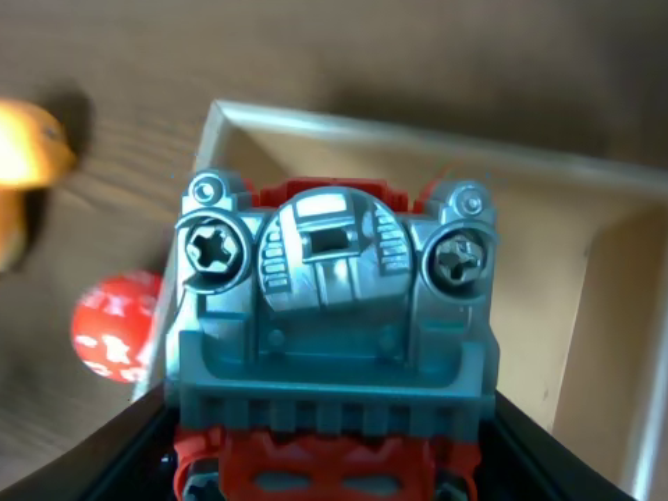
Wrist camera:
### camera to the spot at column 6, row 73 distance pls
(Unit: mm) Leave out the unit.
360

### camera to the spot at column 124, row 387 distance pls
(Unit: mm) Leave out the unit.
302

### camera to the spot at column 336, row 430 distance pls
(Unit: mm) Leave out the unit.
68

